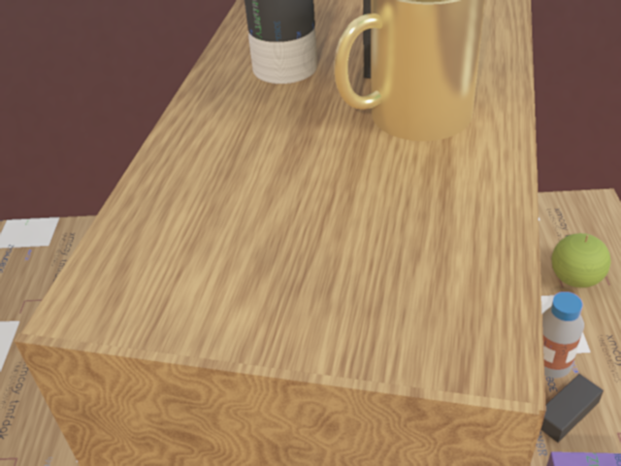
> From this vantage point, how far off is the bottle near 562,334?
29.5 inches.
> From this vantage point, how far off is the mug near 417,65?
20.3 inches.
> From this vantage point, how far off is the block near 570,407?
29.2 inches.
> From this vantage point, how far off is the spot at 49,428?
31.0 inches.
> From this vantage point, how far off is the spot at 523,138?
21.8 inches.
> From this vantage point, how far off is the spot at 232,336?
16.7 inches.
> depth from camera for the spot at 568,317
29.1 inches.
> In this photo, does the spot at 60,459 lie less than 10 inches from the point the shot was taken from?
No.
